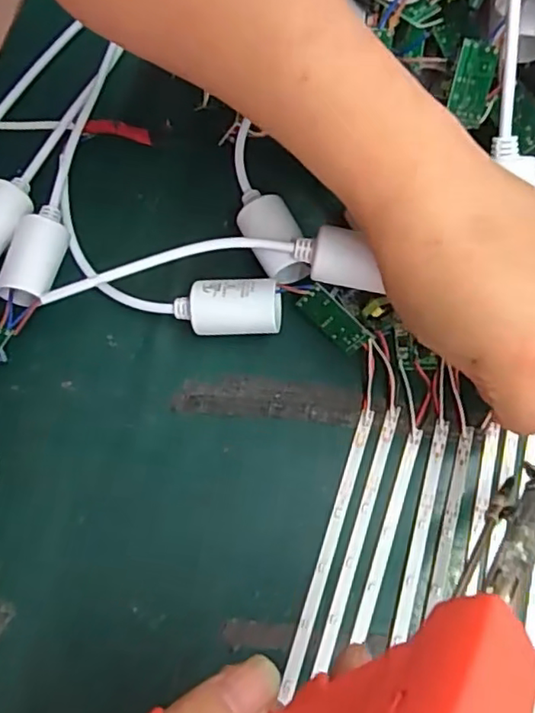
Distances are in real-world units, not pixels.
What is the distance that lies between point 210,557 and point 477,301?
167 mm

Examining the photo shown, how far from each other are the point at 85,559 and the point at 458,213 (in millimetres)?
225

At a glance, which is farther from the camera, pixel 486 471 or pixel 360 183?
pixel 486 471

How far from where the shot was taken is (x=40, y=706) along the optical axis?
270 millimetres

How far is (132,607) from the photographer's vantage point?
28.1 cm

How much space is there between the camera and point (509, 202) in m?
0.230

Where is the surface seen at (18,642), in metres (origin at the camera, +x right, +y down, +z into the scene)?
(-0.112, 0.128, 0.278)

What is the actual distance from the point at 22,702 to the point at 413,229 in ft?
0.849

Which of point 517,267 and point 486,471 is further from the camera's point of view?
point 486,471

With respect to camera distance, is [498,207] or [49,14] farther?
[49,14]

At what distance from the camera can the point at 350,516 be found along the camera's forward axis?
0.292m

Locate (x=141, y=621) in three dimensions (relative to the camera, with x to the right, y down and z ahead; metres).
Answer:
(-0.057, 0.119, 0.279)

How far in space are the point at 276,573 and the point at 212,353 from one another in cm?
11.0

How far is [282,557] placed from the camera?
0.939 ft

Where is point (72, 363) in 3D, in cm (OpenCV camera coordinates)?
(-10.3, 0.4, 31.5)

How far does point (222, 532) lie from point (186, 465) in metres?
0.036

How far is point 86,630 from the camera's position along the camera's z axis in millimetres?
279

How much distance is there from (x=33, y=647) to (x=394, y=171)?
257mm

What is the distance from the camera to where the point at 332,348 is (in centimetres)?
31.3

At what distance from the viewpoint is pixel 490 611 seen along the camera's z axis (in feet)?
0.592

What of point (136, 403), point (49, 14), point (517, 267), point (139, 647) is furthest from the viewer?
point (49, 14)

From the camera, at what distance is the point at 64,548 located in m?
0.289

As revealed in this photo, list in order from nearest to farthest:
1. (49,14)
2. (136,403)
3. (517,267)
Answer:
(517,267)
(136,403)
(49,14)
